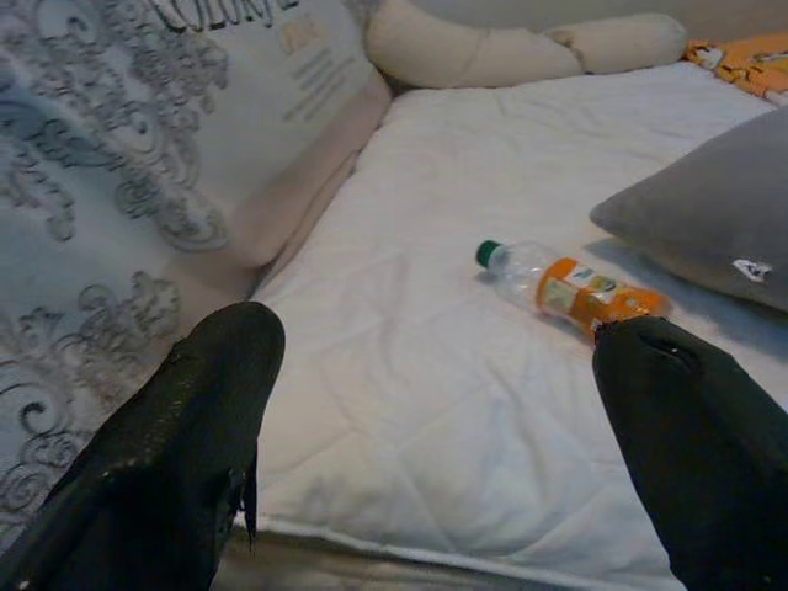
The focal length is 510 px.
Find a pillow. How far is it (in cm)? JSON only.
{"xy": [709, 216], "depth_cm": 40.8}
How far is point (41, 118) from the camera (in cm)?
34.8
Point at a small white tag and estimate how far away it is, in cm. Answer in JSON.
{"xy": [756, 271], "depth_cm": 38.1}
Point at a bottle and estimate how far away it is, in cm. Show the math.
Pixel: (539, 280)
Opposite edges: (558, 316), (580, 264)
Span in the image = √((580 − 558)² + (316 − 264)²) = 56 px
Physical span ≈ 4.9 cm
Distance from the camera = focal length × physical span ÷ span in the image = 510 × 4.9 ÷ 56 = 44.6 cm
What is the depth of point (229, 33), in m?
0.60
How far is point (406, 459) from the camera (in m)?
0.38
